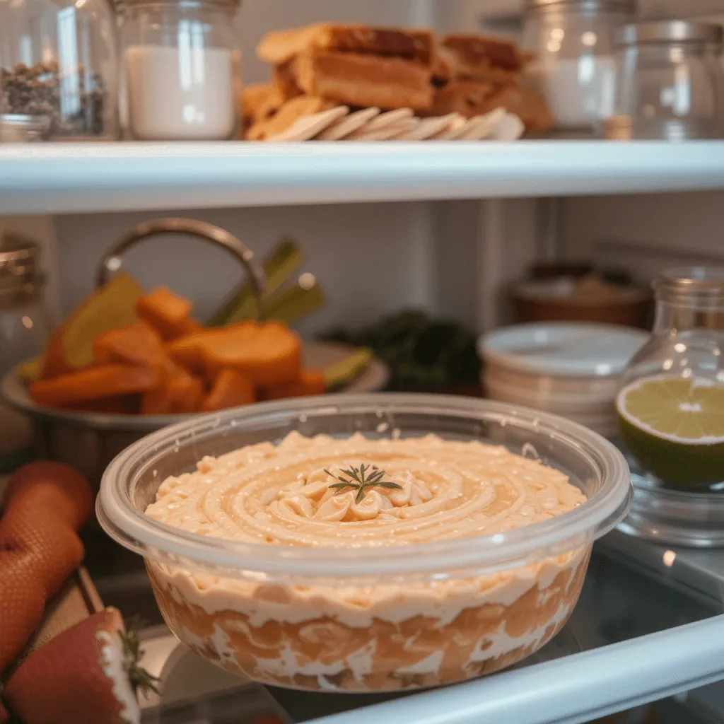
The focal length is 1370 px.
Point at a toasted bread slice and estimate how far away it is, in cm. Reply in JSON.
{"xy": [348, 42], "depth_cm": 67.8}
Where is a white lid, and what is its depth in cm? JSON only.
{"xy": [563, 348], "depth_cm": 86.0}
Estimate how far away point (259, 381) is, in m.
0.756
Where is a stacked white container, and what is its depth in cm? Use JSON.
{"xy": [561, 368], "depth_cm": 79.8}
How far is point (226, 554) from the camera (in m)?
0.542
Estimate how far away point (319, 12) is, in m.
0.960
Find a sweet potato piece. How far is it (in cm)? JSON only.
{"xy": [243, 352], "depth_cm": 74.7}
